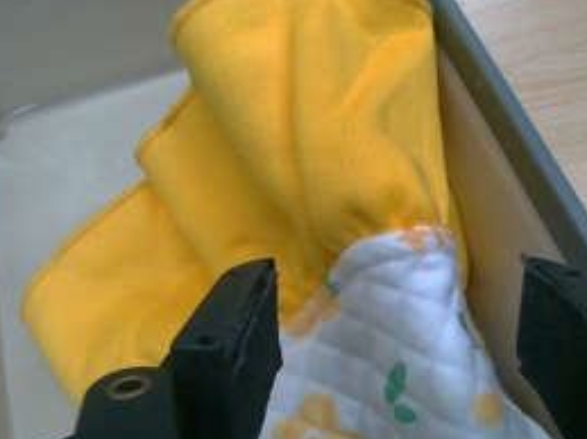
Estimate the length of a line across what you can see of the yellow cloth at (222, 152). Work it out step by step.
Physical size ≈ 8.4 cm
Opposite edges: (172, 25), (287, 318)
Size in the image = √((287 - 172)² + (318 - 25)²) = 315 px
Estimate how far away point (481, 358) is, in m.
0.108
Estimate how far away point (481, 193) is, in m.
0.145
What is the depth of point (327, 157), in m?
0.111
